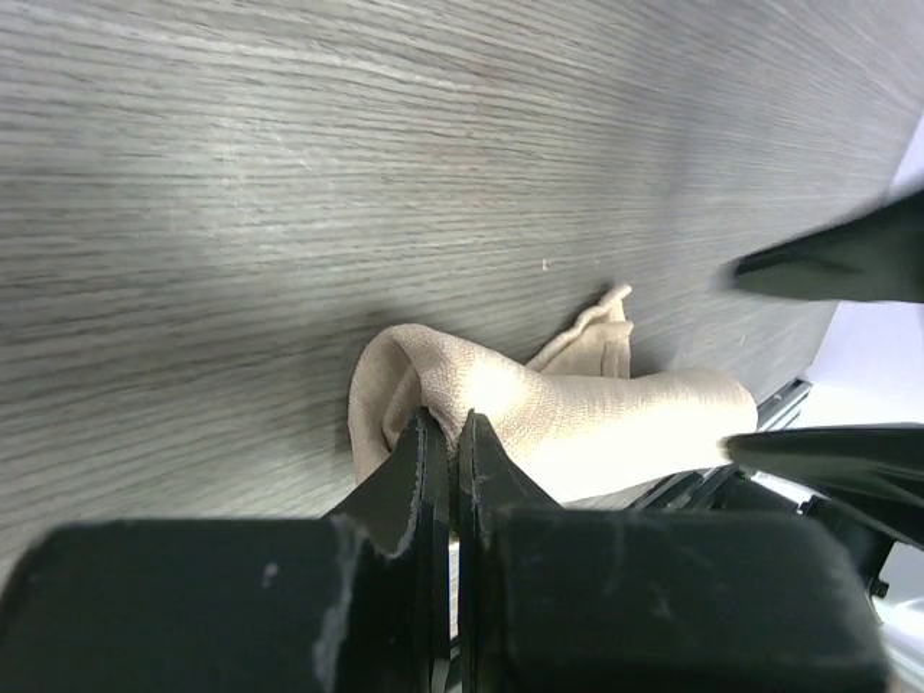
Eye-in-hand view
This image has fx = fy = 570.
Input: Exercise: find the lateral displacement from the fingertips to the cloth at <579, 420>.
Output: Estimate: 4.3 cm to the right.
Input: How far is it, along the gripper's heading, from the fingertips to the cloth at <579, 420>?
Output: Approximately 2.3 cm.
